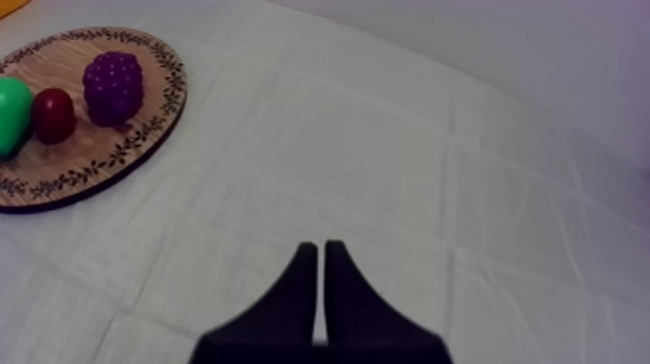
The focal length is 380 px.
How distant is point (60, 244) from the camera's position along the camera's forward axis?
24.2 cm

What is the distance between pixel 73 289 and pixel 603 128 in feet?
2.728

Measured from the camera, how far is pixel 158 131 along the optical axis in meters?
0.332

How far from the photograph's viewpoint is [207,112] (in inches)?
14.99

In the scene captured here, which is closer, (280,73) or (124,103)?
(124,103)

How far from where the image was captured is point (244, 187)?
32.8cm

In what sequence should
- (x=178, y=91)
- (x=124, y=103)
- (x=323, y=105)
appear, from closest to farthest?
(x=124, y=103) < (x=178, y=91) < (x=323, y=105)

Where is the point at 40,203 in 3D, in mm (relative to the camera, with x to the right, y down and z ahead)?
(-251, 17, 247)

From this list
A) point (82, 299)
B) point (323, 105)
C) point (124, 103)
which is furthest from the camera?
point (323, 105)

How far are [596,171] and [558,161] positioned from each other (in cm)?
10.2

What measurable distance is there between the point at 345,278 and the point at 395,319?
2.2cm

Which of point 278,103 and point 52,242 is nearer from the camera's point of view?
point 52,242

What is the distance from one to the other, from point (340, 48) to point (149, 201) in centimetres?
35.9

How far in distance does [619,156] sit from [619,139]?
0.111 ft

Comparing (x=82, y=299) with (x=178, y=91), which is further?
(x=178, y=91)

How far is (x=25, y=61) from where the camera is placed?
0.360 m

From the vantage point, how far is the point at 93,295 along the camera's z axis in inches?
8.92

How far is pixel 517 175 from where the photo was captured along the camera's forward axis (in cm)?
45.0

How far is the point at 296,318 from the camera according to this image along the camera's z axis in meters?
0.067

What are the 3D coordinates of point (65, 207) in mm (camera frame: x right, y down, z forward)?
(-234, 21, 263)

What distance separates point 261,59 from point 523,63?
1.420 ft

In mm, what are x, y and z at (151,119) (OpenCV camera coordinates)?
(-186, -64, 343)

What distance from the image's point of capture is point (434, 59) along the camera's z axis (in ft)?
1.939
